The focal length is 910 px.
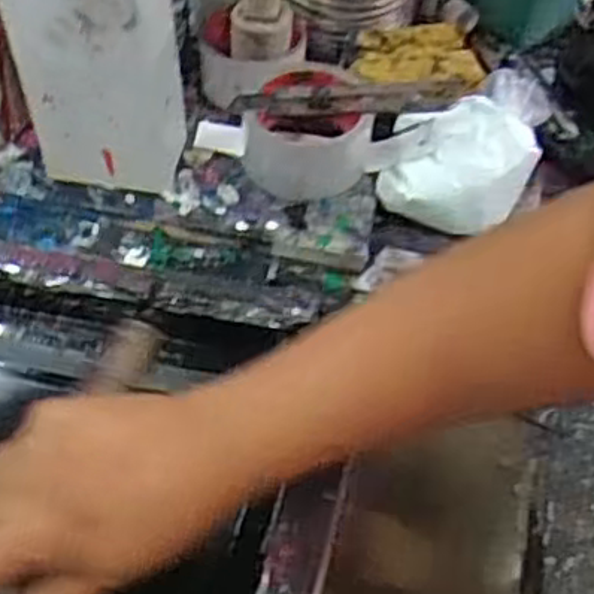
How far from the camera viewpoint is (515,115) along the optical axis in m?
0.675

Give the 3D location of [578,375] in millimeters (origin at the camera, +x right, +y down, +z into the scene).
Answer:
(121, 35, 417)

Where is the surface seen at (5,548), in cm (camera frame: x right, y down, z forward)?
(-12.4, 10.7, 37.1)

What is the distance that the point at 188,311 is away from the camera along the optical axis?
0.544 meters

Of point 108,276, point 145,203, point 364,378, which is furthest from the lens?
point 145,203

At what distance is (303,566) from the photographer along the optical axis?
439 mm

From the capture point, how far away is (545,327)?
0.417 metres

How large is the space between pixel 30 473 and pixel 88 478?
26 millimetres

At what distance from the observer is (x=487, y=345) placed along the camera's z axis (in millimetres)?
419

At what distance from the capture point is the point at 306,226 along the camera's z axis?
2.133ft

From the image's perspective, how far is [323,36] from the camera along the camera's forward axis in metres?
0.742

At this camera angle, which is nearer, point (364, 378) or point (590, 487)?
point (364, 378)

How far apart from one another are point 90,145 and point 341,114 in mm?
178

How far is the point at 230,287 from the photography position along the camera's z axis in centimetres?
54.2

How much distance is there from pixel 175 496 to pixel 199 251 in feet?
0.909

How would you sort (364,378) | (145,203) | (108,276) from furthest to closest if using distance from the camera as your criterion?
(145,203)
(108,276)
(364,378)

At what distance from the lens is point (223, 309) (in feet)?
1.774

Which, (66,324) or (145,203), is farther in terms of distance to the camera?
(145,203)

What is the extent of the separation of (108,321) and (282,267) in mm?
142

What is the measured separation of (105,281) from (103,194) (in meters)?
0.130

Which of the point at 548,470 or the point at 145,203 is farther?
the point at 145,203

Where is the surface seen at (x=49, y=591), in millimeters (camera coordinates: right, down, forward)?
(-108, 129, 382)

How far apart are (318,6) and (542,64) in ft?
0.646
